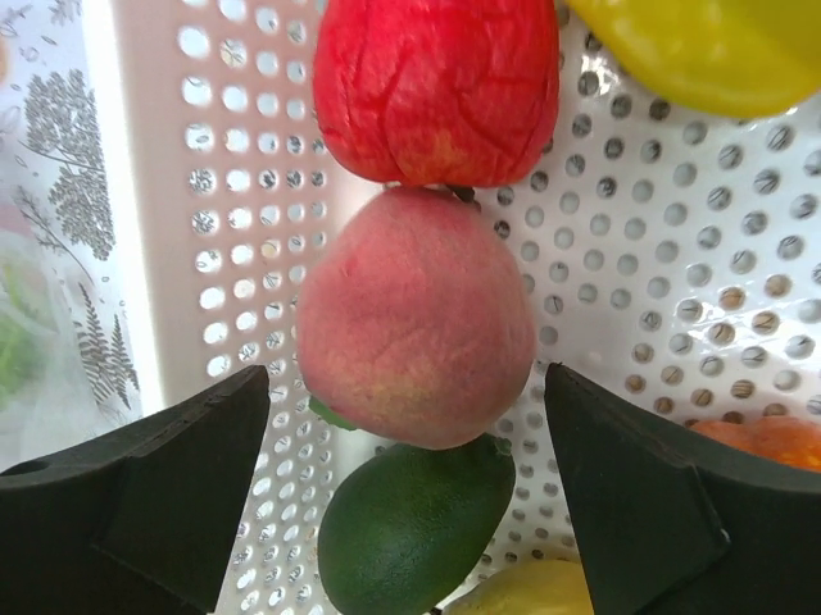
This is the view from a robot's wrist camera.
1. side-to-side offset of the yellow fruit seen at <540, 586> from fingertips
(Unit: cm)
4.8 centimeters right.
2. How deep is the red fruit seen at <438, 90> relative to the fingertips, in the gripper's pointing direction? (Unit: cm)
2.4 centimeters.
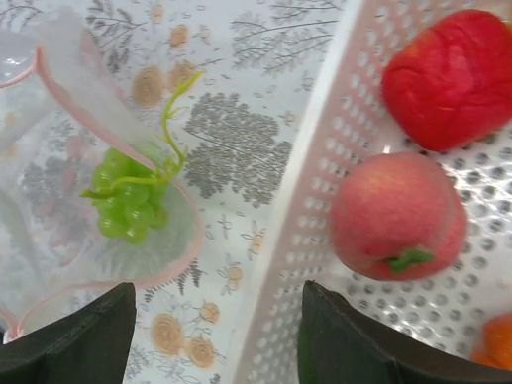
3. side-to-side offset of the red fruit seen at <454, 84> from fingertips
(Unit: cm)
11.2 centimeters right.
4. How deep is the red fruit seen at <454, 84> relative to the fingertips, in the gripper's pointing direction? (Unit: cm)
9.6 centimeters.
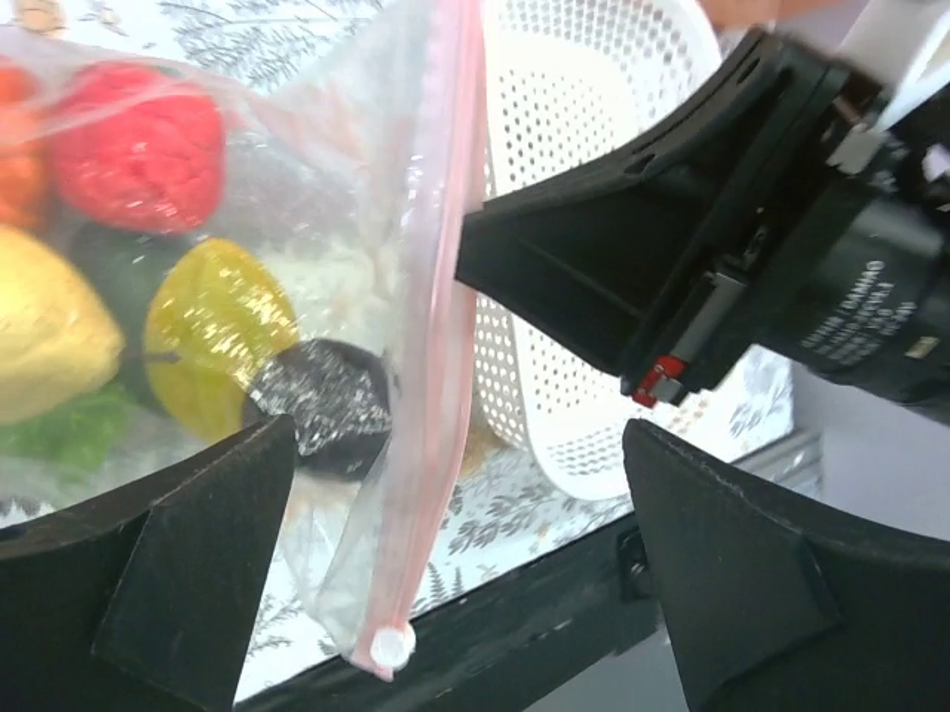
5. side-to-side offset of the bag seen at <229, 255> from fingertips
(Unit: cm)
9.8 centimeters left.
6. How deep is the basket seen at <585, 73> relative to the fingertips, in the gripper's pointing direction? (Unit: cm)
40.7 centimeters.
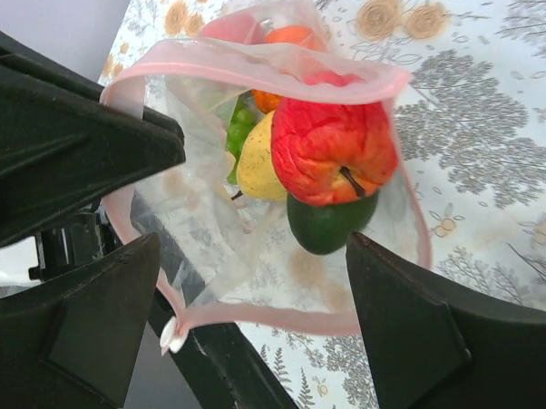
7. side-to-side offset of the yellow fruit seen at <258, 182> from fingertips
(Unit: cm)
0.3 centimeters right.
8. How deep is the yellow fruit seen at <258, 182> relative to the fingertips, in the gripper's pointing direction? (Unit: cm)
11.3 centimeters.
